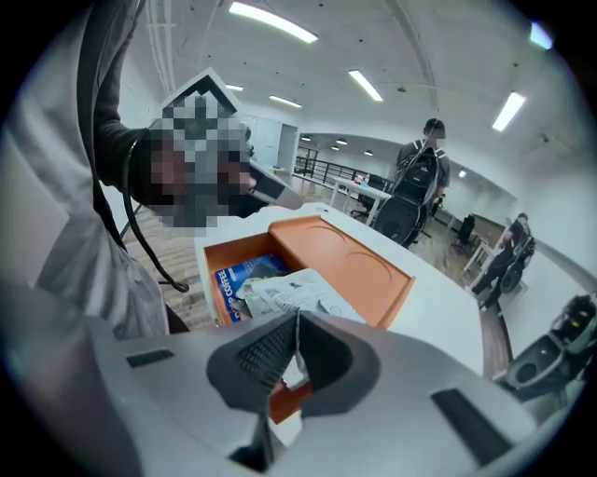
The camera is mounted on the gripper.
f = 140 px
> What's the spatial distance between the spot at pixel (375, 143) and the blue coffee packet at (242, 275), in inches? Leave out the unit.
208
> How far from the camera would you say the spot at pixel (248, 224) is, in inches? Leave out the unit.
16
> I need to know: is the blue coffee packet at (242, 275) nearer the camera than the spot at pixel (195, 323) is? (Y/N)
Y
> If you stretched a string from the spot at pixel (248, 224) straight to the spot at pixel (235, 311), how long would it be, in inches? Leave out the unit.
11
> What's the range from the camera to the spot at pixel (203, 193), in inches? Leave out the unit.
5
> So is the spot at pixel (235, 311) further from the camera than 16 in, would you say? (Y/N)
N
> how far away is the spot at pixel (356, 211) from the spot at pixel (282, 149)
Report lengths in inches. Leave out the unit.
169
